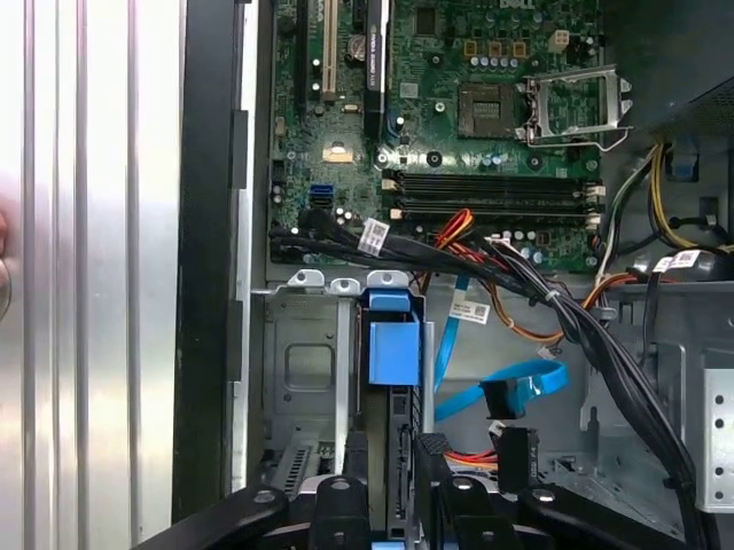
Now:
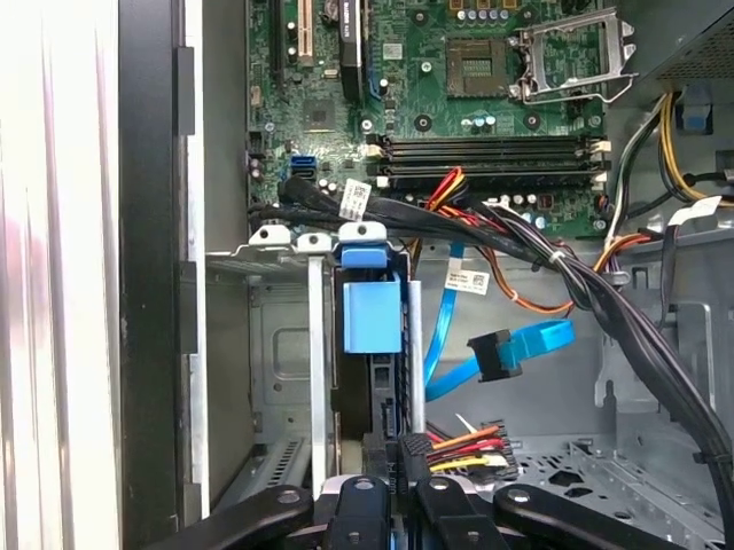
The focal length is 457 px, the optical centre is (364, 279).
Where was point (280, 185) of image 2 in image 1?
[301, 212]
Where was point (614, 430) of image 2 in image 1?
[595, 450]
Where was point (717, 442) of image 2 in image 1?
[684, 471]
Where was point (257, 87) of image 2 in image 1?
[281, 117]
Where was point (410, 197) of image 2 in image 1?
[419, 228]
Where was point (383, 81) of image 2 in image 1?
[400, 120]
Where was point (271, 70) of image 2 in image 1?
[295, 102]
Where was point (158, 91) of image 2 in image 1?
[217, 150]
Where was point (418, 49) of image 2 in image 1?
[432, 90]
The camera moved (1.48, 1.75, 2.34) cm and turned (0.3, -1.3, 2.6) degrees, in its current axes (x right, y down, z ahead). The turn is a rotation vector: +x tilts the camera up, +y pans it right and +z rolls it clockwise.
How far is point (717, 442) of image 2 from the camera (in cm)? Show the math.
Same point in image 1: (684, 471)
Lens distortion: small
With the camera's turn undone = (684, 471) rotated by (-0.3, 1.3, -2.6) degrees = (709, 462)
Shift in y = 462 - 442 = 20 px
Pixels from centre = 462 - 279 = 183 px
Depth = (focal length * move down - pixels from centre * move ahead) / shift = (457 * 1.75 - 183 * 2.34) / 20 = (799.75 - 428.22) / 20 = 371.53 / 20 = 18.6 cm
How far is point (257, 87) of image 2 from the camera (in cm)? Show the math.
Same point in image 1: (281, 117)
Lens distortion: small
With the camera's turn undone = (281, 117) rotated by (-0.3, 1.3, -2.6) degrees = (285, 124)
Shift in y = 124 - 87 = 37 px
Pixels from centre = 124 - 279 = -155 px
Depth = (focal length * move down - pixels from centre * move ahead) / shift = (457 * 1.75 - (-155) * 2.34) / 37 = (799.75 - (-362.7)) / 37 = 1162.45 / 37 = 31.4 cm
